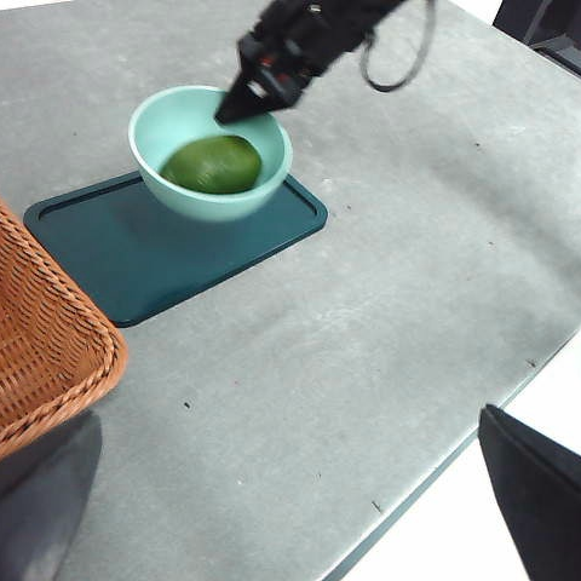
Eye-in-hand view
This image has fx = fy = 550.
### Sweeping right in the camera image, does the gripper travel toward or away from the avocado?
away from

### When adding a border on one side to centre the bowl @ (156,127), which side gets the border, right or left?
left

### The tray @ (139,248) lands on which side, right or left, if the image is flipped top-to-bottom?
left

